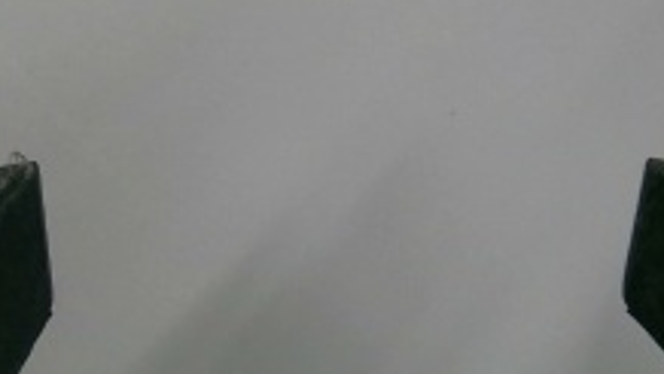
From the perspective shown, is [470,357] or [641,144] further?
[641,144]

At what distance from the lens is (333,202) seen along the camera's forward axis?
0.524 ft

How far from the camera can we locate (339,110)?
17.2 cm

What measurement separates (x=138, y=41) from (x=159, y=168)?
42 millimetres

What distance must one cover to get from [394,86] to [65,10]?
0.317 feet

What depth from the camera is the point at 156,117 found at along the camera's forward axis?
16.8cm

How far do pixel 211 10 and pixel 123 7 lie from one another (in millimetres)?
26

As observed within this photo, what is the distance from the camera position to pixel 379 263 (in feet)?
0.503

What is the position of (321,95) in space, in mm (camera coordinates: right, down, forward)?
(-3, -24, 174)

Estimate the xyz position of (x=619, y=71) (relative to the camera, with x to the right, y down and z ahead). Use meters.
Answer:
(0.076, -0.031, 0.182)

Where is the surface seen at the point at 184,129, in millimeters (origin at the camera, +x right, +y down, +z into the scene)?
(-38, -15, 167)

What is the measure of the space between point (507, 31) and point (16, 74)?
0.136 metres

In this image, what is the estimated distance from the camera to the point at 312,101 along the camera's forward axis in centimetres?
17.2

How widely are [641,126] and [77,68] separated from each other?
14.8cm

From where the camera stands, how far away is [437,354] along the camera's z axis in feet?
0.475

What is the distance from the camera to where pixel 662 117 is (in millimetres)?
176

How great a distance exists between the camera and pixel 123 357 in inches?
5.49

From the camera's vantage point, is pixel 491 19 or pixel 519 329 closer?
pixel 519 329

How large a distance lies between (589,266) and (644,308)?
2.28 inches

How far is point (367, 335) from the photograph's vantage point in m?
0.145

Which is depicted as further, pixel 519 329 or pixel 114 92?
pixel 114 92
